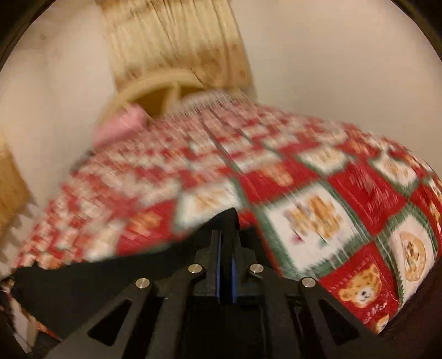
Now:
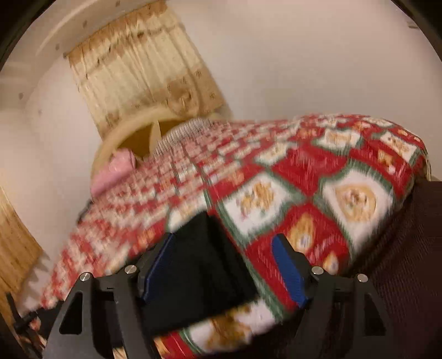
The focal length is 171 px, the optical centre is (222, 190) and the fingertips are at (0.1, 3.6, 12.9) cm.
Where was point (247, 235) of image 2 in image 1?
[301, 268]
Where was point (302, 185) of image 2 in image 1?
[366, 218]
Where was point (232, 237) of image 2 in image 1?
[278, 263]
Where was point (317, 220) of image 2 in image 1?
[382, 271]
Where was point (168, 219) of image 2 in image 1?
[179, 203]
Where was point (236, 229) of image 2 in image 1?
[285, 255]
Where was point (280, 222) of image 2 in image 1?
[343, 261]
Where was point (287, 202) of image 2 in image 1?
[357, 237]
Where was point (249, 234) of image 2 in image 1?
[305, 268]
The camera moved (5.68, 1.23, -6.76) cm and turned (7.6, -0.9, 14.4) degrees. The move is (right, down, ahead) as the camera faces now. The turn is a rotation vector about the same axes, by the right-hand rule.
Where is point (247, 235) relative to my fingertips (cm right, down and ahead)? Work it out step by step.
In image 1: (301, 268)
Lens distortion: too large to triangulate
Depth ≈ 17.4 cm
Right of the camera ≈ 2.6 cm
Down from the camera ≈ 4.8 cm
From the fingertips = (right, down, depth) − fingertips = (2.6, 4.8, 17.4) − (0.1, 3.6, 12.9) = (2.5, 1.2, 4.5) cm
Would closing now pinch that exact spot? no
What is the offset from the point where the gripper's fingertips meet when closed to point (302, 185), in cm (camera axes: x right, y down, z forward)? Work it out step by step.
In image 1: (366, 218)
Lens distortion: too large to triangulate
Depth ≈ 18.9 cm
Right of the camera ≈ 9.5 cm
Down from the camera ≈ -0.5 cm
From the fingertips = (right, down, depth) − fingertips = (9.5, -0.5, 18.9) − (0.1, 3.6, 12.9) = (9.4, -4.1, 6.0) cm
Would closing now pinch that exact spot? no
